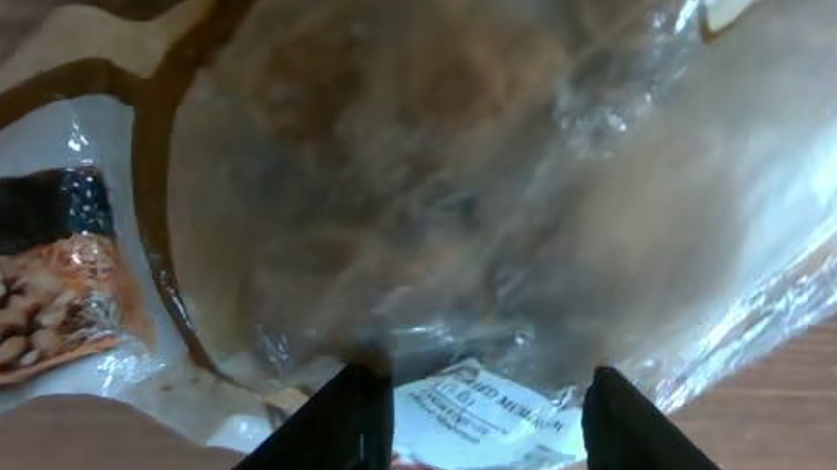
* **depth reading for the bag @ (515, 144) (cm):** 9.6
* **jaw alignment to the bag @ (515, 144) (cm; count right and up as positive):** (0.6, 3.8)
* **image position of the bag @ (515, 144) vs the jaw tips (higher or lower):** higher
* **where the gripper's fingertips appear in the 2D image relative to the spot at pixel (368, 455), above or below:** above
